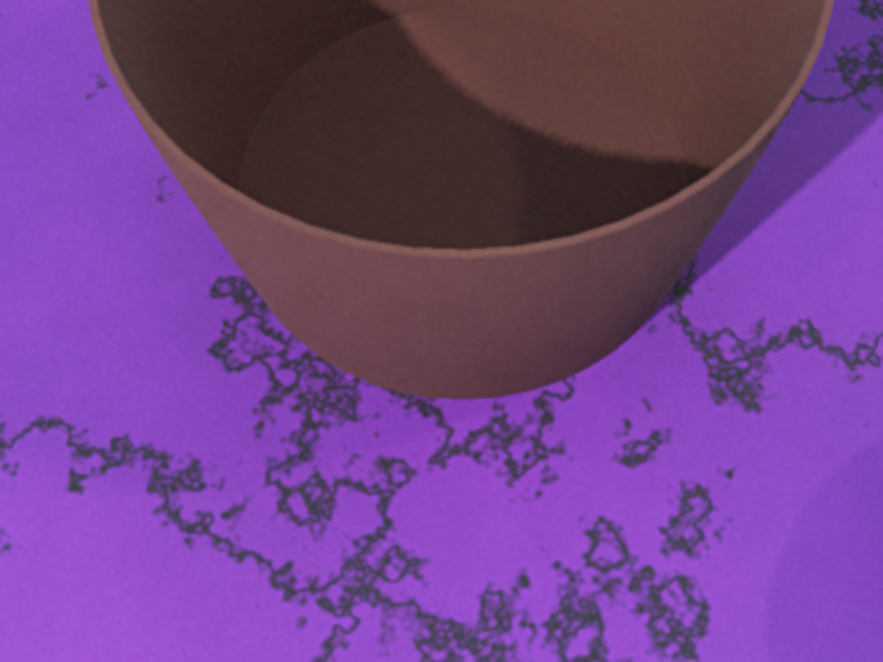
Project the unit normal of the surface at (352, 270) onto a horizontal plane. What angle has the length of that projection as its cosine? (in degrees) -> about 8 degrees
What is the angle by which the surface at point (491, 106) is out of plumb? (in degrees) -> about 90 degrees
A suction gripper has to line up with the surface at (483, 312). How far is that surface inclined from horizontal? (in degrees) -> about 80 degrees
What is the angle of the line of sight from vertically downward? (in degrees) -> about 28 degrees
